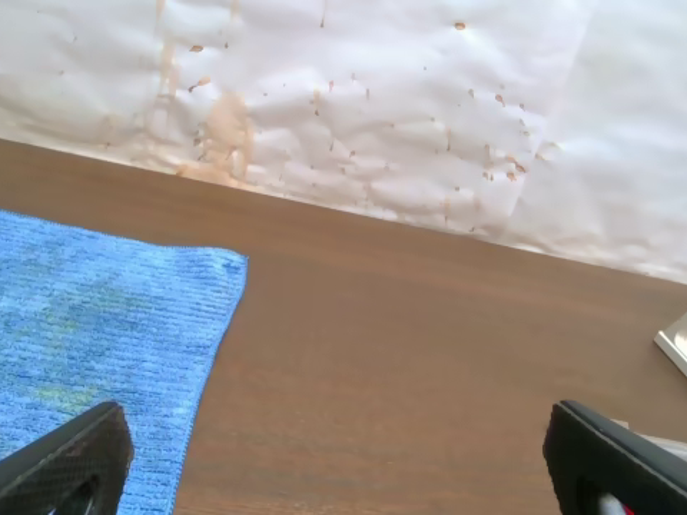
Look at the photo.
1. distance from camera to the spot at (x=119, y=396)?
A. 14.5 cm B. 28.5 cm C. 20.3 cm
B
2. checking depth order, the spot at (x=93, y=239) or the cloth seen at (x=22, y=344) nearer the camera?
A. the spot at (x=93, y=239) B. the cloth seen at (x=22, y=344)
B
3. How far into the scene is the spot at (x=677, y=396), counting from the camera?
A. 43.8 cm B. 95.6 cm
A
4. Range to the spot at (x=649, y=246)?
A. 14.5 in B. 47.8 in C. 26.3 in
C
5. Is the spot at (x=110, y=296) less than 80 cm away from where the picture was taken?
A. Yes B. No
A
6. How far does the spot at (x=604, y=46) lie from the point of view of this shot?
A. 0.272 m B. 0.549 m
B
